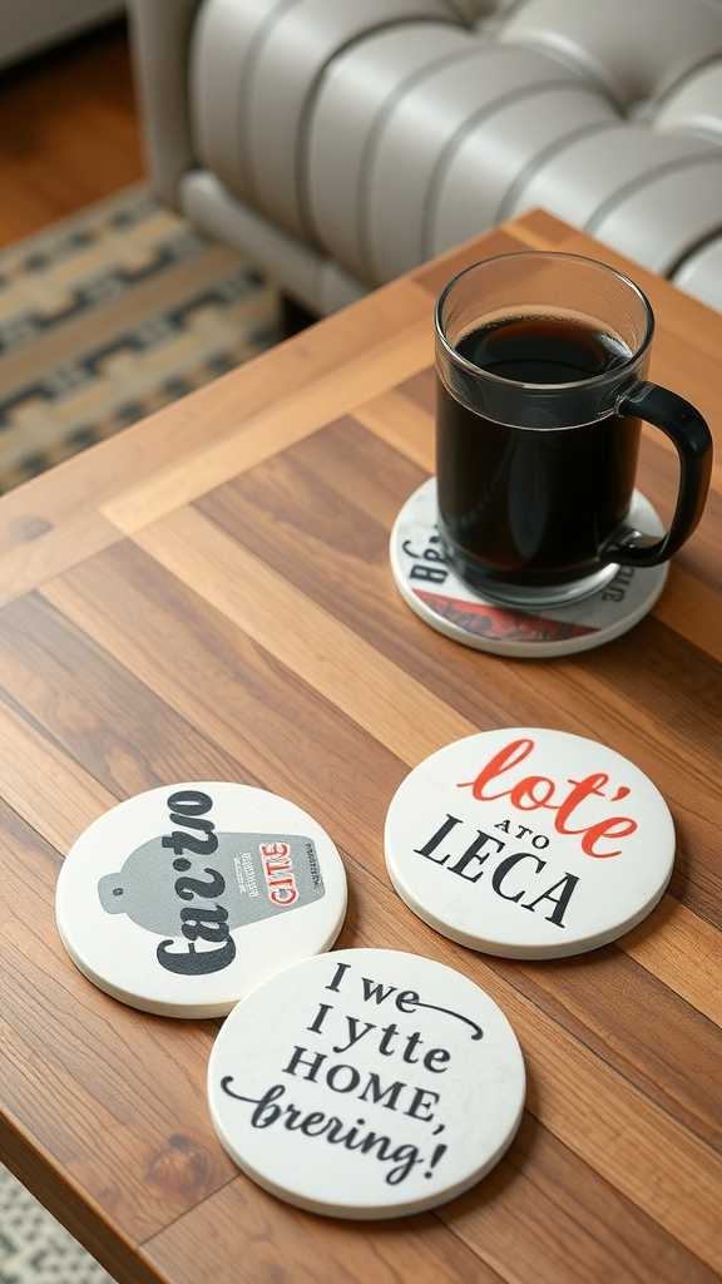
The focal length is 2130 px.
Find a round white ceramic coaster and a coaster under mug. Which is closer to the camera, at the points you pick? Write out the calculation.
Round white ceramic coaster: pixel (365, 1082), depth ~ 64.6 cm
Coaster under mug: pixel (505, 620), depth ~ 77.6 cm
Depths: 64.6 < 77.6
Closer to the camera: round white ceramic coaster
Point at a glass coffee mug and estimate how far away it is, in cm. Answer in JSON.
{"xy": [552, 429], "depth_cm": 72.1}
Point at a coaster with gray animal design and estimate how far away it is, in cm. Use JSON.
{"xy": [197, 897], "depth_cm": 68.8}
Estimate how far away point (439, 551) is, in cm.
80.3
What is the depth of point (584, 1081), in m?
0.656
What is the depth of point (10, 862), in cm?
70.9
